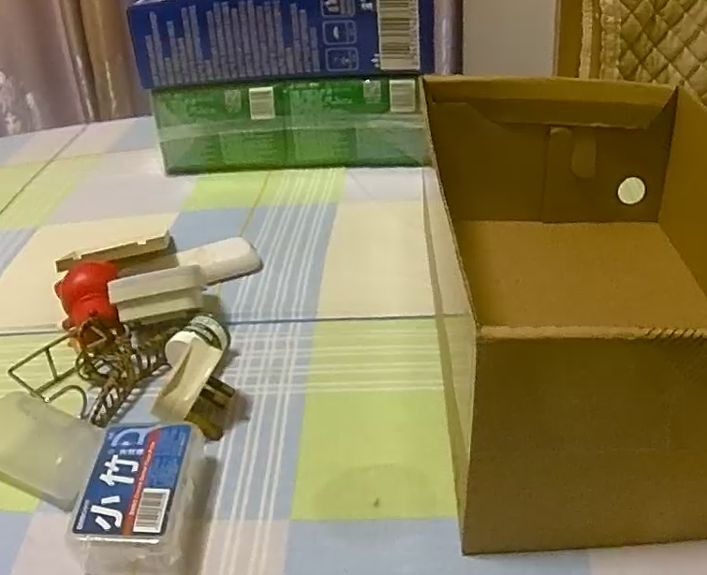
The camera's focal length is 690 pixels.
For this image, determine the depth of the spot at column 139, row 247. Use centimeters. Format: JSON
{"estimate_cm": 50.7}
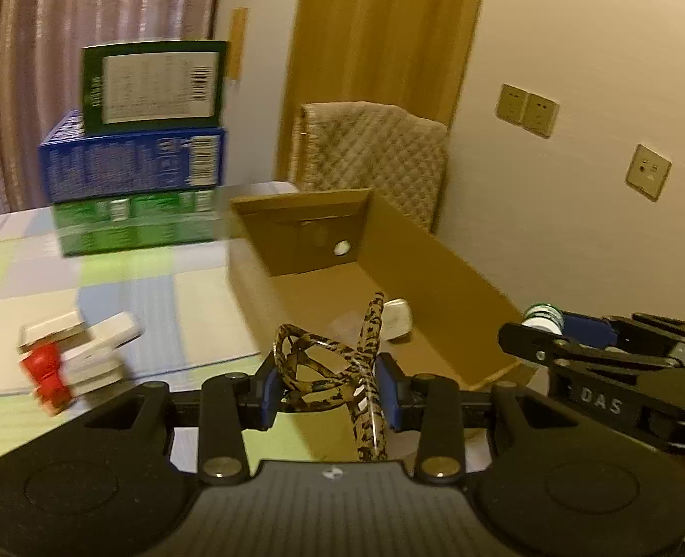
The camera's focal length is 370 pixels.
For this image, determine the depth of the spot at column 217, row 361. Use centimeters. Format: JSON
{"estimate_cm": 39.4}
